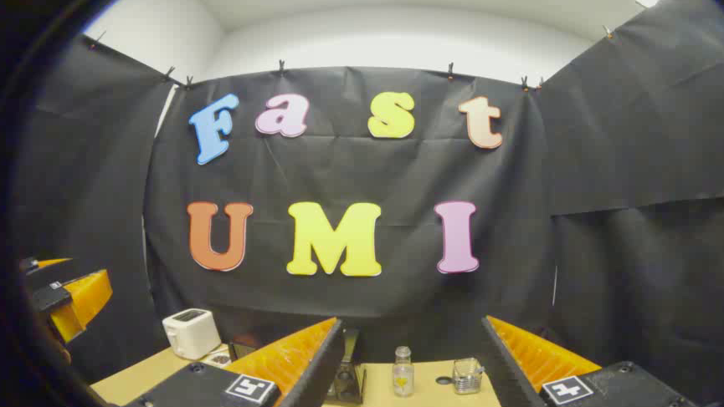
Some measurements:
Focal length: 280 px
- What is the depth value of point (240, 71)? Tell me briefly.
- In camera coordinates, point (240, 71) has a depth of 138 centimetres.
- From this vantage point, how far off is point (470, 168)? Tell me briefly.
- The picture puts point (470, 168) at a depth of 102 centimetres.
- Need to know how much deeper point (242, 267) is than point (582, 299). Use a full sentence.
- The difference in camera distance, point (242, 267) minus point (582, 299), is 30 centimetres.
